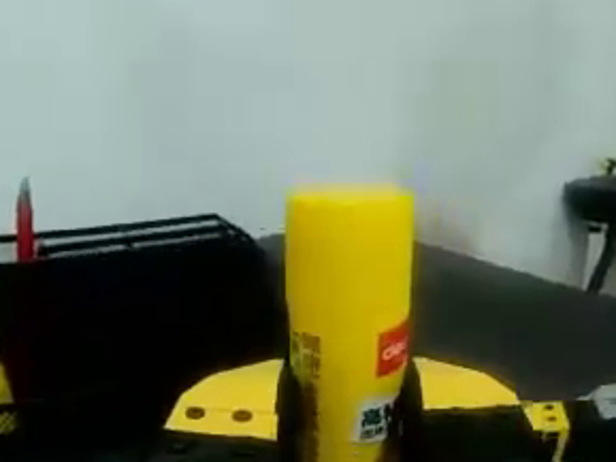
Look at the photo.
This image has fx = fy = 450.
Weighing pixel [527, 303] against pixel [335, 262] for camera distance, the nearer is pixel [335, 262].
Between the yellow glue stick at pixel [352, 367] and pixel [344, 54], the object deeper in the scene is pixel [344, 54].
The camera's distance to pixel [220, 3] comes out to 22.3 inches.
Of pixel [163, 96] and pixel [43, 250], the lower depth value goes to pixel [43, 250].
Pixel [495, 294] has a depth from the camera of 16.6 inches.
